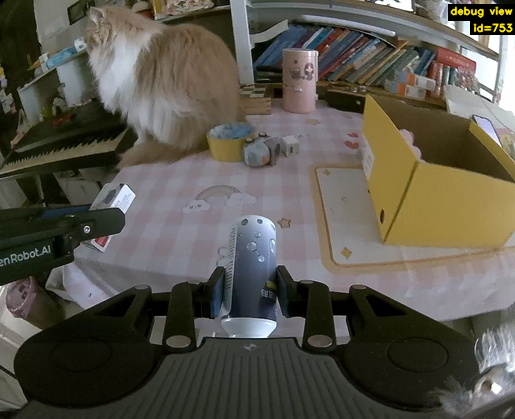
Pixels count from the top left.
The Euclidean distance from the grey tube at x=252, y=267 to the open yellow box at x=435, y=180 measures 19.5 centimetres.
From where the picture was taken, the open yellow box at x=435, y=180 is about 17.8 centimetres away.
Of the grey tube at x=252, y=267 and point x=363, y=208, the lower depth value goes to the grey tube at x=252, y=267.
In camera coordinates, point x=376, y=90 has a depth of 61.0 centimetres.
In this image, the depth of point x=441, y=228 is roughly 21.4 centimetres.
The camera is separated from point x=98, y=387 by 3.4 centimetres.
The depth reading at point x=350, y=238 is 26.8 centimetres.
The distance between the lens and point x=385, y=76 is 60.2 centimetres.
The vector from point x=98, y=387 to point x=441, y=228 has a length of 31.7 centimetres.
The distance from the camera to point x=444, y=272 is 21.2 centimetres.
